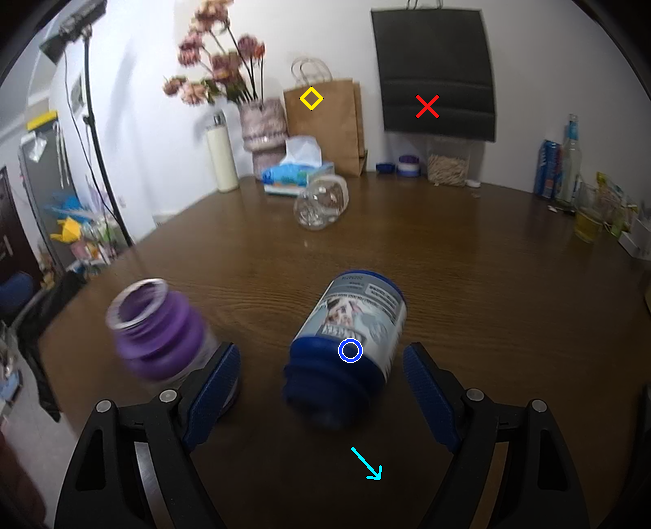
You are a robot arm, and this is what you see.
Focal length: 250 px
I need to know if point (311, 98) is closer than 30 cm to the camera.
no
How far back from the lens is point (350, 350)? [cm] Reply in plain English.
About 12.5 cm.
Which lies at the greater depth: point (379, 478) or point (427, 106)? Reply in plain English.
It would be point (427, 106).
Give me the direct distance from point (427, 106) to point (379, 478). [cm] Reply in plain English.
58.3 cm or so.
